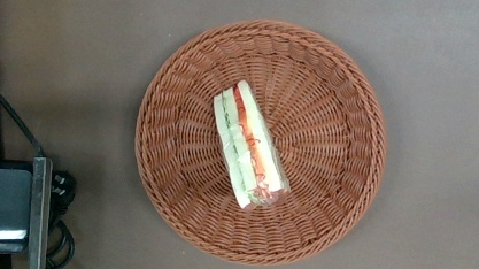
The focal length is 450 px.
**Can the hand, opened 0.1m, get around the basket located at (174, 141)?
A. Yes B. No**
B

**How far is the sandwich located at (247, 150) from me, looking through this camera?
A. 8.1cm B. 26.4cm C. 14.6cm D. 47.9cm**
D

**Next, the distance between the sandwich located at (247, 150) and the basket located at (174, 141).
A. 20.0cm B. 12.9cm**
B

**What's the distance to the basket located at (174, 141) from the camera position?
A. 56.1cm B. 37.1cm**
A

